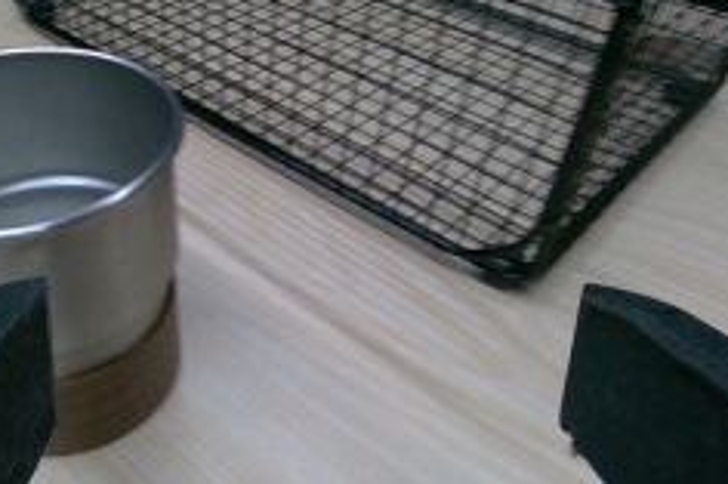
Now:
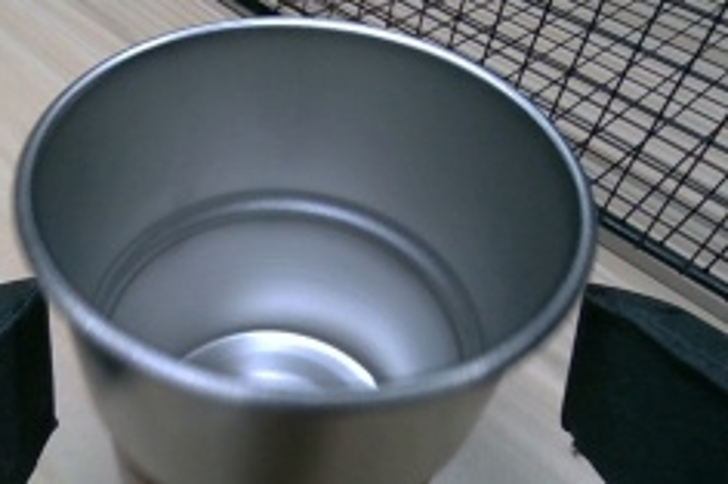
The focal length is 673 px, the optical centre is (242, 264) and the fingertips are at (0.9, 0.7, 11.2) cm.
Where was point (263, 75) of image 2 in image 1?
[22, 86]
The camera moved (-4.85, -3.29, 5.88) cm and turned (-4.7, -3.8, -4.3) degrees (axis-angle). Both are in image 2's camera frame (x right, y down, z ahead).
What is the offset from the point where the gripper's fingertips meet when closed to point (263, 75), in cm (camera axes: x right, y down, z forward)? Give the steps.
In image 1: (22, 86)
Lens distortion: small
With the camera's turn undone = (22, 86) rotated by (4.7, 3.8, 4.3) degrees = (81, 15)
Disparity in x = 81 - 263 = -182 px
Pixels from centre = 81 - 242 = -161 px
Depth = (focal length * move right - pixels from centre * move ahead) / disparity = (673 * (-4.85) - (-161) * 5.88) / (-182) = (-3264.05 - (-946.68)) / (-182) = -2317.37 / (-182) = 12.7 cm
Right of the camera = (x - centre x) * depth / focal length = (263 - 242) * 12.7 / 673 = 0.4 cm
Down from the camera = (y - centre y) * depth / focal length = (75 - 264) * 12.7 / 673 = -3.6 cm
Offset = (right, down, depth) - fingertips = (0.4, -3.6, 12.7) - (0.9, 0.7, 11.2) = (-0.5, -4.3, 1.5) cm
Between the fingers? no
